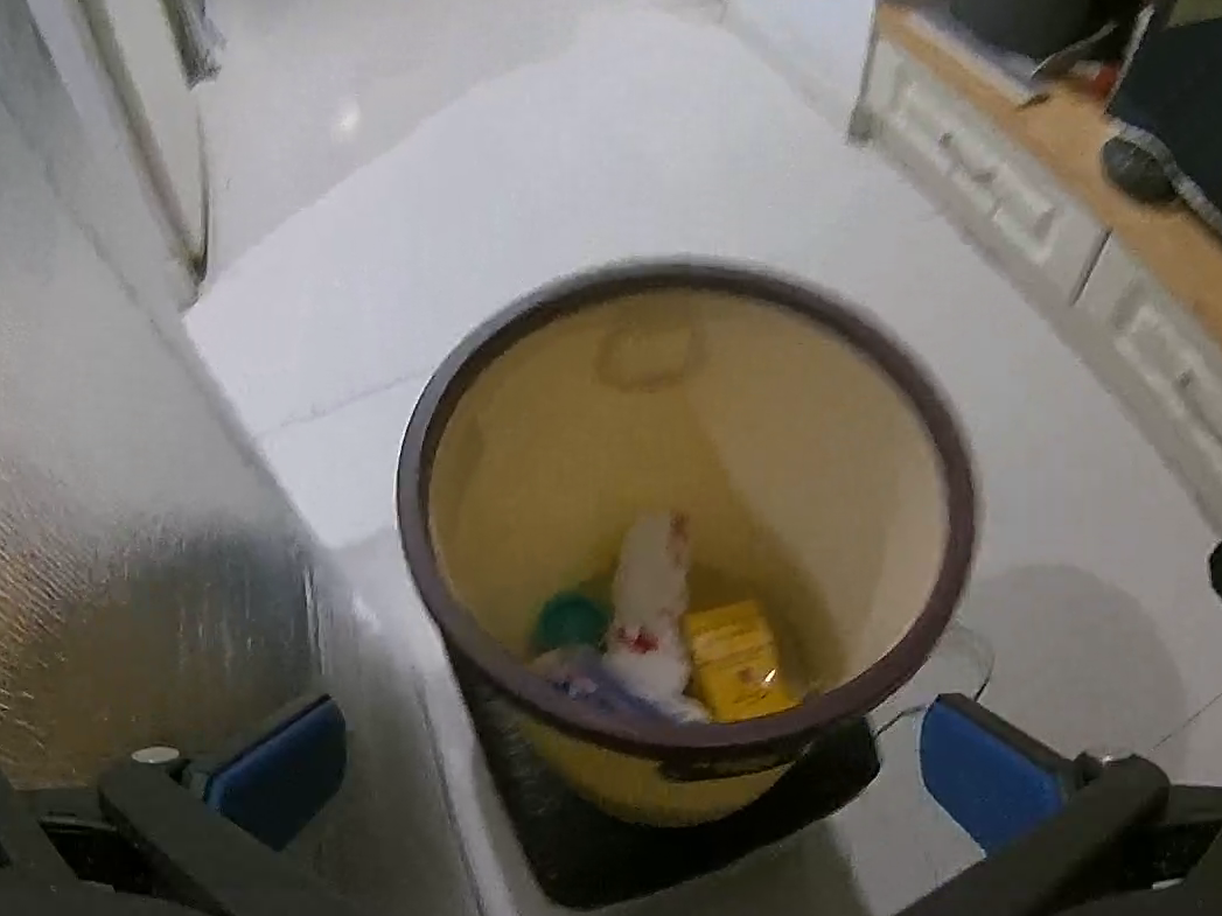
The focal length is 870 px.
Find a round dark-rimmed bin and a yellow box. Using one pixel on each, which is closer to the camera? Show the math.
Round dark-rimmed bin: at (728, 398), depth ≈ 49.7 cm
Yellow box: at (741, 682), depth ≈ 55.6 cm
Depths: 49.7 < 55.6
Answer: round dark-rimmed bin
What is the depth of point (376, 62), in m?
1.513
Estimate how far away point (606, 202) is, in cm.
125.3
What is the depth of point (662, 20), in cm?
158.1
